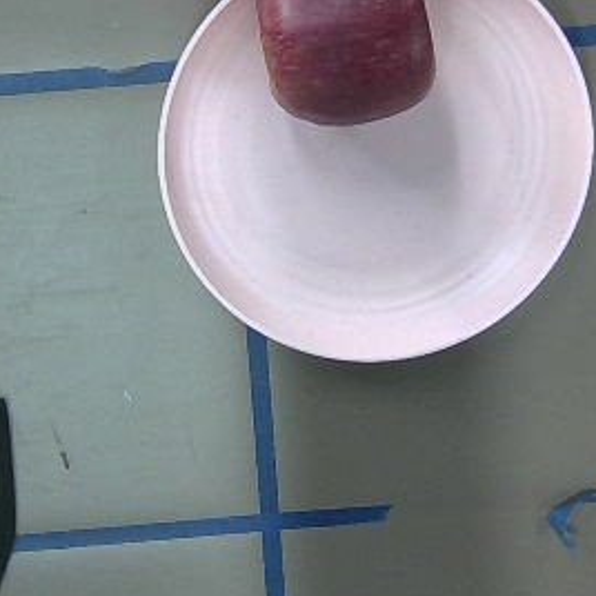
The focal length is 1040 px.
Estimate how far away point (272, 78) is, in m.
0.42
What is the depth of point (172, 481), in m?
0.53
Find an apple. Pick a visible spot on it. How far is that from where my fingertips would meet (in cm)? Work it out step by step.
Where the fingertips would meet: pixel (322, 424), depth ≈ 15.9 cm
Apple: pixel (345, 32), depth ≈ 40.0 cm
Forward = object depth - fingertip depth = 40.0 - 15.9 = 24.1 cm
Right of the fingertips ≈ 2.6 cm
Down from the fingertips ≈ -9.2 cm
Total distance = √(forward² + right² + down²) = √(24.1² + 2.6² + (-9.2)²) = 25.9 cm
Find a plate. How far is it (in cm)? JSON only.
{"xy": [379, 241], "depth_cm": 49.7}
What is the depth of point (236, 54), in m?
0.47
